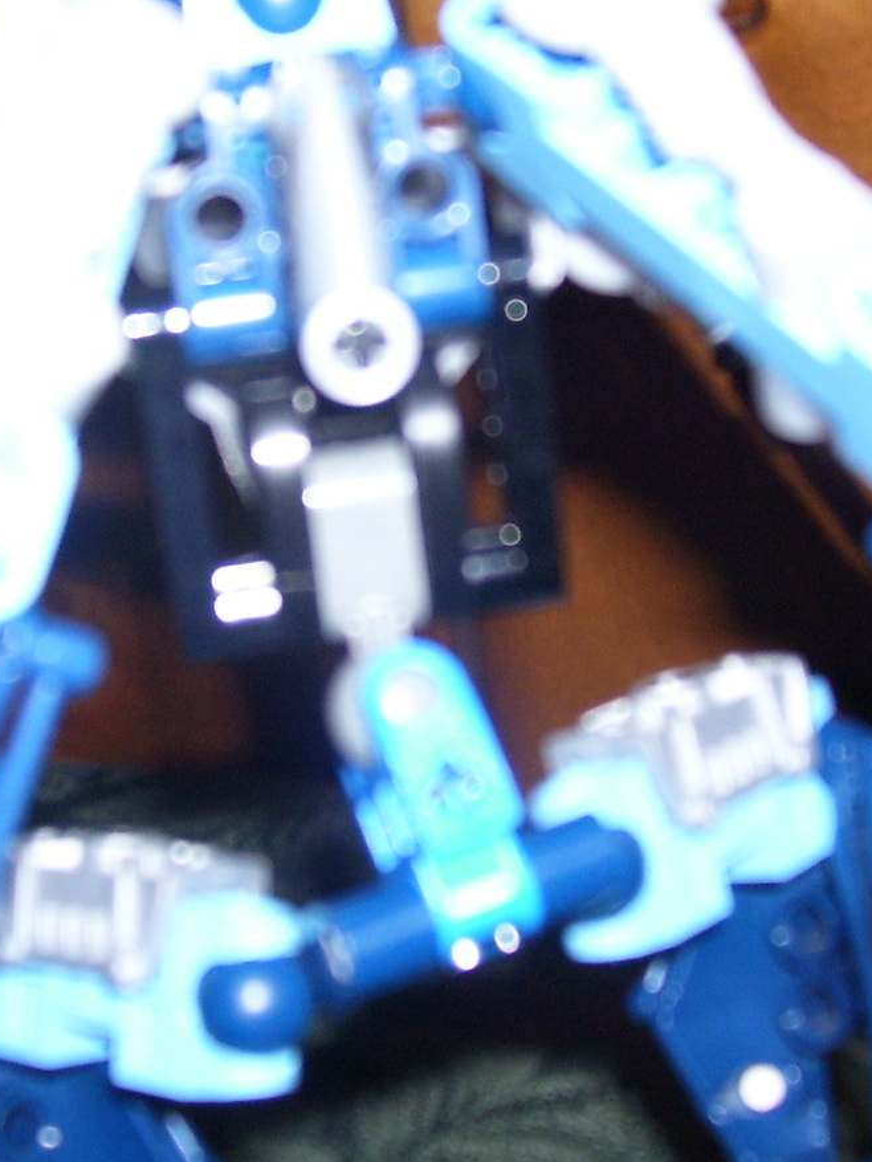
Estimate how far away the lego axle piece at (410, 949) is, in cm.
17.7
